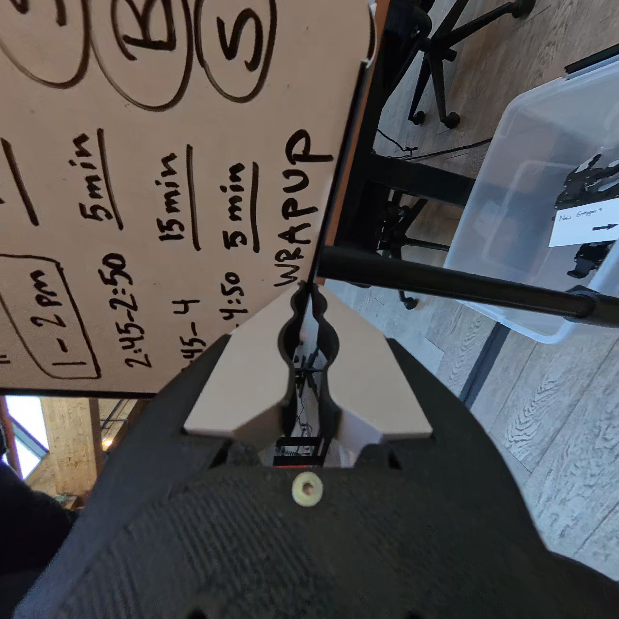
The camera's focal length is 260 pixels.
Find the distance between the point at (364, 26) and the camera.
about 8.7 cm
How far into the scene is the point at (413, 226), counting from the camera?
about 160.3 cm
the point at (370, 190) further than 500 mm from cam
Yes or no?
yes
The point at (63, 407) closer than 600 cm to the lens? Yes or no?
yes
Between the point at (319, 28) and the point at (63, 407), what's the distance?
about 485.1 cm
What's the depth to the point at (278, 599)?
about 3.8 cm
